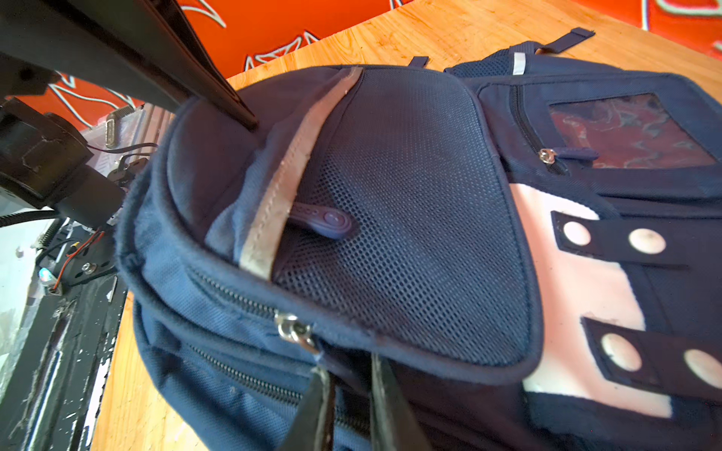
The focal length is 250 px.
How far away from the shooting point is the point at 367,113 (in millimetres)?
172

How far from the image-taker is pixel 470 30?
0.42m

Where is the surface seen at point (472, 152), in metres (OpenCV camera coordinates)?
(0.078, -0.040, 0.164)

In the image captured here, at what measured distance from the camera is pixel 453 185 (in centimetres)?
14.3

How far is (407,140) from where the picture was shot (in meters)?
0.16

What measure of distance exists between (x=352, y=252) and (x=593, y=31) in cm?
48.8

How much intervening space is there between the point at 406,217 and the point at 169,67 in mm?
121

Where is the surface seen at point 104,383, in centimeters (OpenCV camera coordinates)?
(-24.0, 15.1, 24.3)

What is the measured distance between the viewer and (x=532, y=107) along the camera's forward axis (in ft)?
0.82

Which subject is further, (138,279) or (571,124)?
(571,124)

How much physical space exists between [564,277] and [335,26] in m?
0.62

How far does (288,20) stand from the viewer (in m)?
0.53

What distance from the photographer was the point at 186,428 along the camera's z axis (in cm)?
20.4

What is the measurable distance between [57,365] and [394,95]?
417mm

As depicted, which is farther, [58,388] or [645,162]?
[58,388]

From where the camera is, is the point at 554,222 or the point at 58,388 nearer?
the point at 554,222

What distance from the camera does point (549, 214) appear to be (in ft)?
0.52

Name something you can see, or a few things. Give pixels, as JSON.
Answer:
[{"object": "metal slider", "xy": [292, 332]}]
